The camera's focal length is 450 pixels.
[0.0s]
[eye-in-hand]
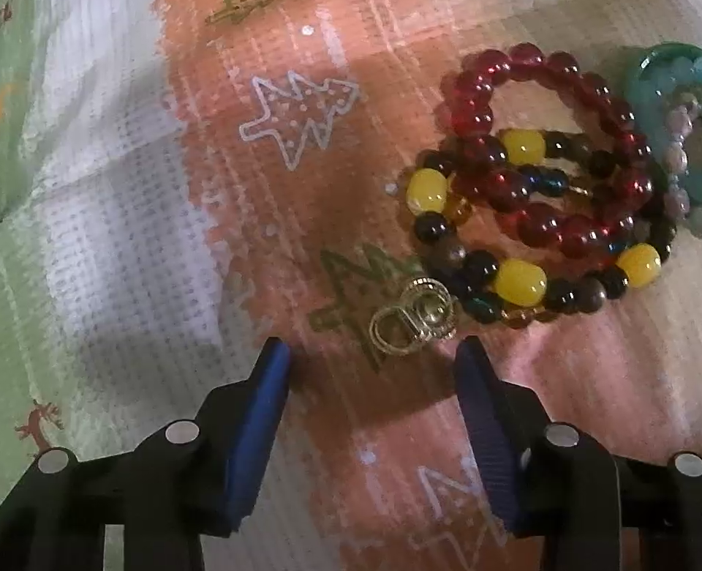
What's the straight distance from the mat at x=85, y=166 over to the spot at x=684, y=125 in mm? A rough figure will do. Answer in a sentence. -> From the mat at x=85, y=166 to the spot at x=684, y=125 it is 218 millimeters.
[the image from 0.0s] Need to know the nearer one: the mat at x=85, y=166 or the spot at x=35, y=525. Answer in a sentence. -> Weighing the mat at x=85, y=166 against the spot at x=35, y=525 for camera distance, the nearer is the spot at x=35, y=525.
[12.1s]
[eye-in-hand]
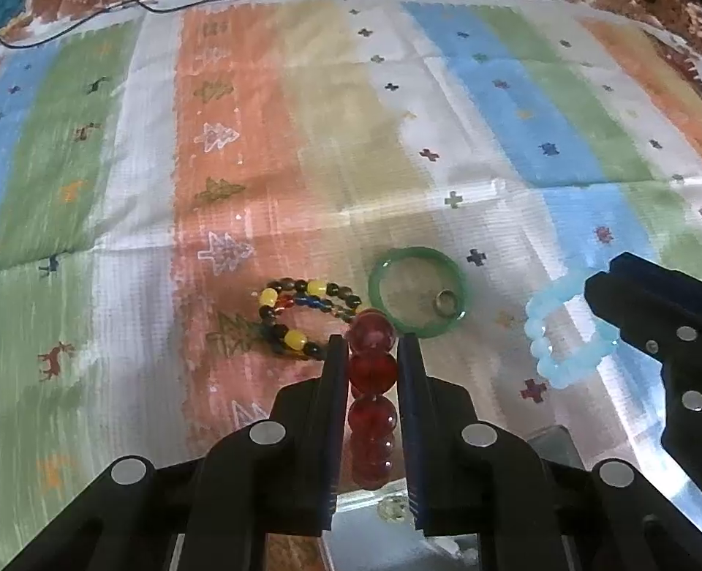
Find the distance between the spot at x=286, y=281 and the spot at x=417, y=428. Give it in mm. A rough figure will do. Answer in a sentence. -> The distance separating the spot at x=286, y=281 and the spot at x=417, y=428 is roughly 252 millimeters.
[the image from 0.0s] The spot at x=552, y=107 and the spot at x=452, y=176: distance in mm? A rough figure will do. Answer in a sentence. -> The distance separating the spot at x=552, y=107 and the spot at x=452, y=176 is roughly 47 millimeters.
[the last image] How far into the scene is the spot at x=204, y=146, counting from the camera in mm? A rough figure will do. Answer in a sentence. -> The spot at x=204, y=146 lies at roughly 387 millimeters from the camera.
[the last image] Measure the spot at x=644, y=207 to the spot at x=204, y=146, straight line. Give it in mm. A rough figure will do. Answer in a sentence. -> The straight-line distance between the spot at x=644, y=207 and the spot at x=204, y=146 is 453 millimeters.
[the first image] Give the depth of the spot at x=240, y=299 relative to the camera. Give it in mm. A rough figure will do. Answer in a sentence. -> Measured from the camera, the spot at x=240, y=299 is 133 millimeters away.
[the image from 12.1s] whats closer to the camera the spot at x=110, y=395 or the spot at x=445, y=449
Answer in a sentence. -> Between the spot at x=110, y=395 and the spot at x=445, y=449, the one more in the foreground is the spot at x=445, y=449.
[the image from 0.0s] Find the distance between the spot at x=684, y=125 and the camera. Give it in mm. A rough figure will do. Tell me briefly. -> The camera depth at the spot at x=684, y=125 is 117 millimeters.
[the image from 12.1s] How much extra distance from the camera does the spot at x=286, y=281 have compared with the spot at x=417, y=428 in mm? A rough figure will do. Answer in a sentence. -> The depth of the spot at x=286, y=281 exceeds that of the spot at x=417, y=428 by 243 millimeters.
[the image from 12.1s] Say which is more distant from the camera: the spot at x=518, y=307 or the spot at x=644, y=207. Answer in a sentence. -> Between the spot at x=518, y=307 and the spot at x=644, y=207, the more distant from the lens is the spot at x=644, y=207.
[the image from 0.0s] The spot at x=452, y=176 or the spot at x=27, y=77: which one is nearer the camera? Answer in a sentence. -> When the spot at x=452, y=176 and the spot at x=27, y=77 are compared by distance to the camera, the closer is the spot at x=452, y=176.
